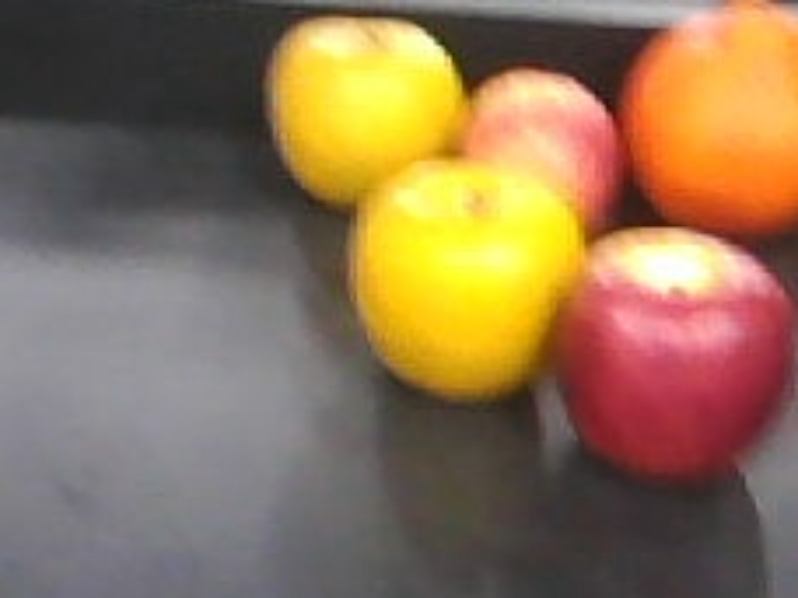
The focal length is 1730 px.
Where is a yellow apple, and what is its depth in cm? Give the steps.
Pixel: (362, 92)
Endpoints: (274, 143), (442, 49)
Size in the image = sqrt((442 - 274)^2 + (143 - 49)^2) = 193 px
Physical size: about 8.1 cm
Distance = focal length * physical size / size in the image = 1730 * 8.1 / 193 = 72.6 cm
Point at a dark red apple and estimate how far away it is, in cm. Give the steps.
Pixel: (533, 124)
Endpoints: (476, 89), (621, 180)
Size in the image = sqrt((621 - 476)^2 + (180 - 89)^2) = 171 px
Physical size: about 7.2 cm
Distance = focal length * physical size / size in the image = 1730 * 7.2 / 171 = 72.8 cm
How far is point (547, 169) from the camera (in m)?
0.688
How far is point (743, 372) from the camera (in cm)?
55.5
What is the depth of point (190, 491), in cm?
56.4
